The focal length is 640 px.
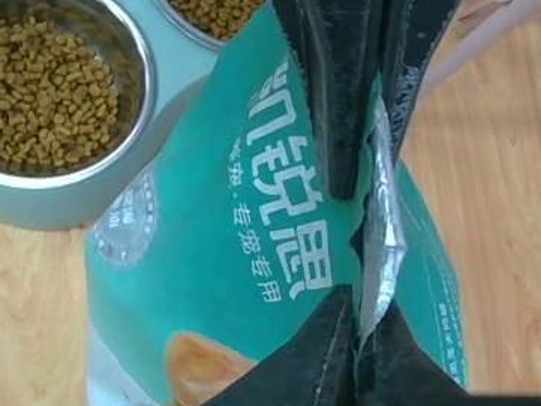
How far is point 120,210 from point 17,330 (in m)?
0.236

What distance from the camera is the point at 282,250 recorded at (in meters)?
0.163

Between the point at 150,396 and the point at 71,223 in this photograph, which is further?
the point at 71,223

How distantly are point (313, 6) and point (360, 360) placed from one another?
0.058 m

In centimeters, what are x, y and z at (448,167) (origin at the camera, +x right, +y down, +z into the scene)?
(14.8, -3.0, 51.7)

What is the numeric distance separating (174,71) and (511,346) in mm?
335

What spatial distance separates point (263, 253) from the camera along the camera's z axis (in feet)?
0.553

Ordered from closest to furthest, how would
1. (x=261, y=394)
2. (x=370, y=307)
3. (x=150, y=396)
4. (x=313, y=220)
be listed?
(x=261, y=394) → (x=370, y=307) → (x=313, y=220) → (x=150, y=396)

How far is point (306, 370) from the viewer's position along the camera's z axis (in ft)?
0.320

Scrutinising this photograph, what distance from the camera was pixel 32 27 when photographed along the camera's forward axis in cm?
43.4

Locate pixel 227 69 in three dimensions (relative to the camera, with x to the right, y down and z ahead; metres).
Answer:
(-0.012, -0.039, 0.194)

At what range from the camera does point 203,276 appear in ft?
0.622

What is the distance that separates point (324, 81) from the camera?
121mm

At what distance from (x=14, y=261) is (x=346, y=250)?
34.1cm

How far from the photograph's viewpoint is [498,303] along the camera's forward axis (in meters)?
0.506

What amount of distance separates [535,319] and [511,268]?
0.159 ft

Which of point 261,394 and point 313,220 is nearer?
point 261,394

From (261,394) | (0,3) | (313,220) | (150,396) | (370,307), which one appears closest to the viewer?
(261,394)

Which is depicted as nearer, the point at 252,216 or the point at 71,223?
the point at 252,216

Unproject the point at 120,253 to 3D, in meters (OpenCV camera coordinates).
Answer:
(-0.048, 0.017, 0.226)

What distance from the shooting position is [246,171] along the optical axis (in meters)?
0.170

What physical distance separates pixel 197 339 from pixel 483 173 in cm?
38.9

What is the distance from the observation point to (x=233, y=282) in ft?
0.590
